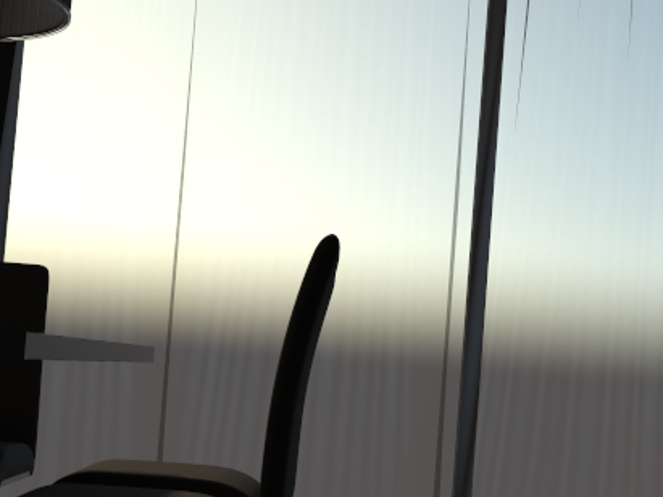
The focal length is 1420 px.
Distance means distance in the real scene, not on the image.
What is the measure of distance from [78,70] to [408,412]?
72.9 inches

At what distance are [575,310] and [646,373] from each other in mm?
411

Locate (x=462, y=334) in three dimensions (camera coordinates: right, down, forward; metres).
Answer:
(0.53, 0.35, 5.78)

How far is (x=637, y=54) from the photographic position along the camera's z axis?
19.5 ft

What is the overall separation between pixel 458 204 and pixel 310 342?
3457 mm

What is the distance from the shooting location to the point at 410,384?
5.72m

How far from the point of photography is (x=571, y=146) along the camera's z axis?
5883 millimetres

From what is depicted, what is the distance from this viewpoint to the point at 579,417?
19.0ft

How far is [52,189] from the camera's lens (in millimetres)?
5634

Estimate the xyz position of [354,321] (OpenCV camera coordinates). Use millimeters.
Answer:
(93, 295, 5730)

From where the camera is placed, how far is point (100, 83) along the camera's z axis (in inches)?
224

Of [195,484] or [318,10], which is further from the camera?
[318,10]

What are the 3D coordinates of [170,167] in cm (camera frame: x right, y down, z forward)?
(-62, -32, 568)

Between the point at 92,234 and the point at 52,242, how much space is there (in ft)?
0.50

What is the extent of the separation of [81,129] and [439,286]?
5.01 ft

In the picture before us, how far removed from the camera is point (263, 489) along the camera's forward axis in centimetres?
233

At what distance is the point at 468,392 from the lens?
225 inches

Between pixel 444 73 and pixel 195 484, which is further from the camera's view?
pixel 444 73

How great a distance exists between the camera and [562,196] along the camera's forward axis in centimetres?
583

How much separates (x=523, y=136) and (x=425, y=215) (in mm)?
538

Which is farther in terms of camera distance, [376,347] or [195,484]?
[376,347]
